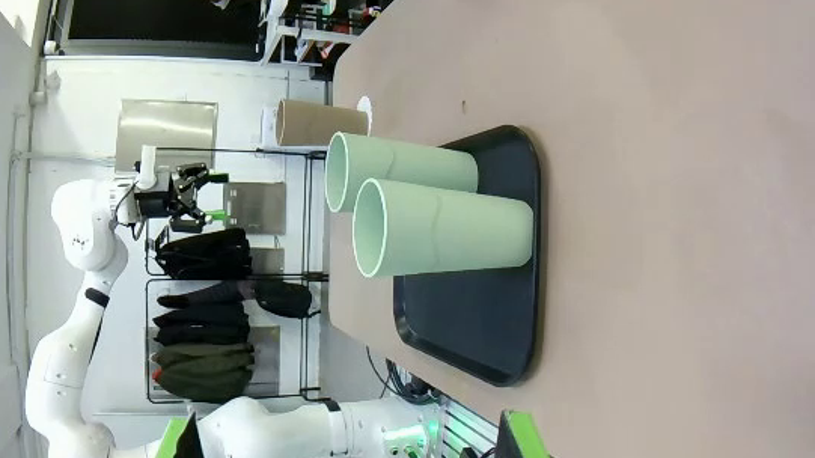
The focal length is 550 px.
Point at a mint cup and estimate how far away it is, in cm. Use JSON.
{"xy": [412, 228], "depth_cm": 44.4}
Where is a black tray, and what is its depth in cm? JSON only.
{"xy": [472, 318], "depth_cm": 61.3}
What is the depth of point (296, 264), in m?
4.452
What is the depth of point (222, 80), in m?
4.208
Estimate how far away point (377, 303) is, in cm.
92.2
